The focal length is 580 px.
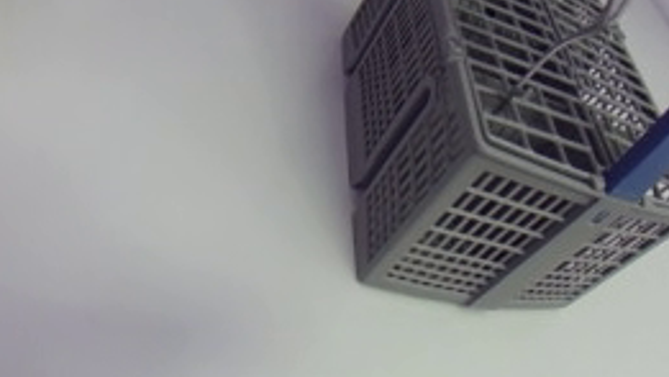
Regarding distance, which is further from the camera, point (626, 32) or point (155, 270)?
point (626, 32)

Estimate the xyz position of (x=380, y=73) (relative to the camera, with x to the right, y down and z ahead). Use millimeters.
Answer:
(25, -68, 341)

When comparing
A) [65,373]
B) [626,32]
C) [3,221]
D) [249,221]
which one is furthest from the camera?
[626,32]

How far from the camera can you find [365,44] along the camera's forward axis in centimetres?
37.0

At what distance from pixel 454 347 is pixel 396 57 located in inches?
6.51

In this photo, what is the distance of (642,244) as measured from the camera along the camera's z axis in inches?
10.89

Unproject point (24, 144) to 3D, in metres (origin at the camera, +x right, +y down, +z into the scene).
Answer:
(-0.165, -0.027, 0.276)

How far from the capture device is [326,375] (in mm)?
265

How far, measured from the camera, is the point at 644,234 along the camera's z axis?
0.871 feet

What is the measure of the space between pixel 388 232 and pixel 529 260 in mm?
71

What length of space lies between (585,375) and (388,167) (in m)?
0.177

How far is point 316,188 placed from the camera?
1.088 feet

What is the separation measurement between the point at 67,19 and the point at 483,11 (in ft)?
0.831

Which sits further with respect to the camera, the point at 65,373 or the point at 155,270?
the point at 155,270

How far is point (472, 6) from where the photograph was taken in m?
0.289

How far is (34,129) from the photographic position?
0.283 m

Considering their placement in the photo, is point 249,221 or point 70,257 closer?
point 70,257

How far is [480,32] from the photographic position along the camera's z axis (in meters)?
0.276

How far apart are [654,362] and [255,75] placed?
13.22 inches

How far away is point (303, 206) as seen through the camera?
32.0cm

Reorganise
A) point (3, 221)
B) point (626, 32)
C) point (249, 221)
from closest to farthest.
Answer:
point (3, 221)
point (249, 221)
point (626, 32)

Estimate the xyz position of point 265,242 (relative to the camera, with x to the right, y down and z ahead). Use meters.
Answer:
(-0.036, 0.027, 0.298)

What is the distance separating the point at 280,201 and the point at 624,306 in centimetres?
25.3
